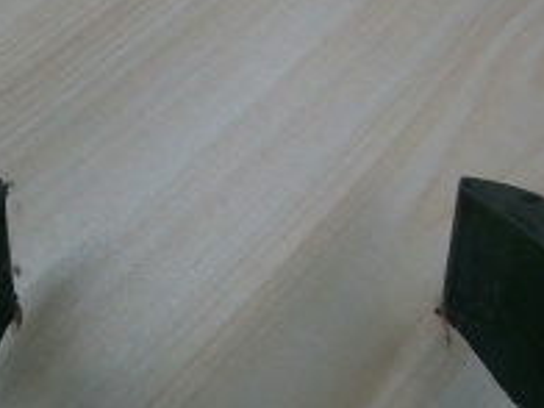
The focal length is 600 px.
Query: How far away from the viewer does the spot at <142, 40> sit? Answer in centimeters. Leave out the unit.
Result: 13.7
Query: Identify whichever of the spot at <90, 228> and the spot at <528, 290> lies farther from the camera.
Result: spot at <90, 228>
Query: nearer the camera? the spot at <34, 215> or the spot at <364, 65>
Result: spot at <34, 215>
